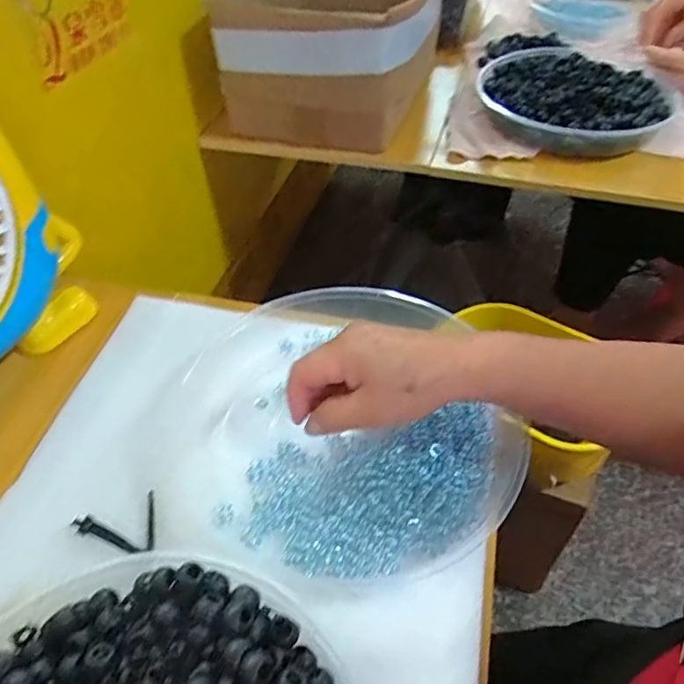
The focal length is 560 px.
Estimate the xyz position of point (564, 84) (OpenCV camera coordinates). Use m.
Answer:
(0.310, -0.357, 0.776)

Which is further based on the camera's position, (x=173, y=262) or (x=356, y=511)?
(x=173, y=262)

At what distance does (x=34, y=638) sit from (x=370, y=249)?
80.1 cm

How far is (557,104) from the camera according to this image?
0.76 meters

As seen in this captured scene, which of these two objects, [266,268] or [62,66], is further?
[266,268]

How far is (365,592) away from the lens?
0.33 m

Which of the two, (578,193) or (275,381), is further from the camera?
(578,193)

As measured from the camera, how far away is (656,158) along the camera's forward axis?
0.72 meters

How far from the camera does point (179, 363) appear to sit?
458mm

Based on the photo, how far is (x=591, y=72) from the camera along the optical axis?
0.82 meters

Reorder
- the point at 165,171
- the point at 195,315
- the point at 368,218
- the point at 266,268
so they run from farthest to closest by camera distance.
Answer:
the point at 266,268
the point at 368,218
the point at 165,171
the point at 195,315

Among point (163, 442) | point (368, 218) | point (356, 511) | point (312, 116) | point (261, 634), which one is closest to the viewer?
point (261, 634)

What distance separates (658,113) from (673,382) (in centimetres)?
60.3

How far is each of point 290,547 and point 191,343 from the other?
0.20m

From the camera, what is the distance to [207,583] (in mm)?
292

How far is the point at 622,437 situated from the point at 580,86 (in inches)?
24.60

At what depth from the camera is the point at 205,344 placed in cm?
46.9

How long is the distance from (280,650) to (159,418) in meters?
0.21

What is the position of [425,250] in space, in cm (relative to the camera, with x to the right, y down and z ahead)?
(14.4, -15.7, 95.8)

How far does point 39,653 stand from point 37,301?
280 millimetres

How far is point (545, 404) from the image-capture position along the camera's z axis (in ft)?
1.11

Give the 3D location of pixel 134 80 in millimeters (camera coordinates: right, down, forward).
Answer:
(-254, -320, 683)

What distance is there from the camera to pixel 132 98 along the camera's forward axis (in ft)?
2.28
